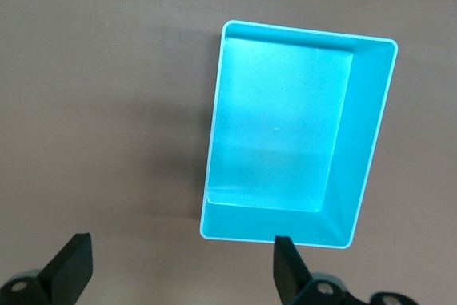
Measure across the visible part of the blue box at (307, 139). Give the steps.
Real size: about 25.3 cm
Edges: (211, 128), (373, 147)
Apparent size = sqrt((373 - 211)^2 + (147 - 128)^2) = 163 px
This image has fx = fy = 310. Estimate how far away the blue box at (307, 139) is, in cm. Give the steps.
Depth = focal length * real size / apparent size = 310 * 25.3 / 163 = 48.1 cm
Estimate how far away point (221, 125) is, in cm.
53.8
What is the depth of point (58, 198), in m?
0.557
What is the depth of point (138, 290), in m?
0.604
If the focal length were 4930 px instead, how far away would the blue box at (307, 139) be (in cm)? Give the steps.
Depth = focal length * real size / apparent size = 4930 * 25.3 / 163 = 765.2 cm
